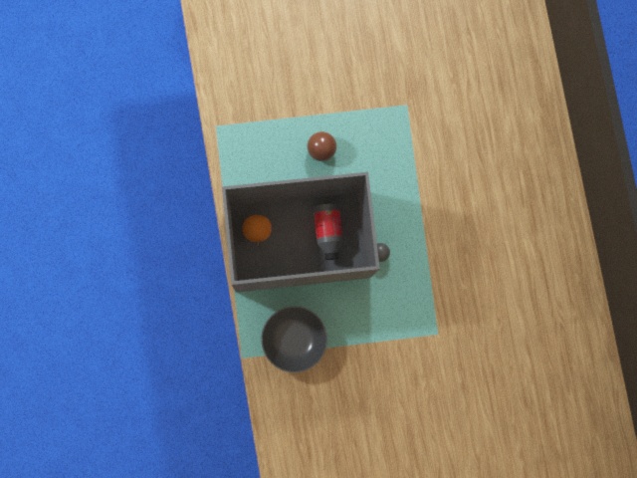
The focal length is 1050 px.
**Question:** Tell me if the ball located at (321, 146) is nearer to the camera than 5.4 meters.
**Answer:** yes

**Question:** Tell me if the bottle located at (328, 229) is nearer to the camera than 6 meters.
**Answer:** yes

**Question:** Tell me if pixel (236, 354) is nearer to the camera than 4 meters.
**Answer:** yes

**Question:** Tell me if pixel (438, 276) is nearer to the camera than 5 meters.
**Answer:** yes

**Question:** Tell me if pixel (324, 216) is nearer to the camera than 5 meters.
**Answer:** yes

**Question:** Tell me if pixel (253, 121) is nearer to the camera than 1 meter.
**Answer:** no

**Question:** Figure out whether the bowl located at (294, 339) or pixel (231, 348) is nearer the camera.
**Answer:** bowl located at (294, 339)

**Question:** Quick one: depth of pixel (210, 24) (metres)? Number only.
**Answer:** 2.39

